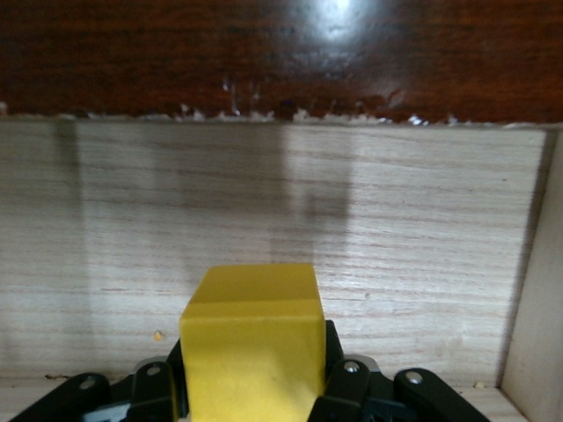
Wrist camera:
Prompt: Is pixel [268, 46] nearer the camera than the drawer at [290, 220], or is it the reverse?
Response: pixel [268, 46]

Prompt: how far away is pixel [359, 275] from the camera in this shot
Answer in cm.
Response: 18.3

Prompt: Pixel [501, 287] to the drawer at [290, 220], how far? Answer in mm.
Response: 123

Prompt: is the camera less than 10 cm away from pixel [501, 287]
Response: no

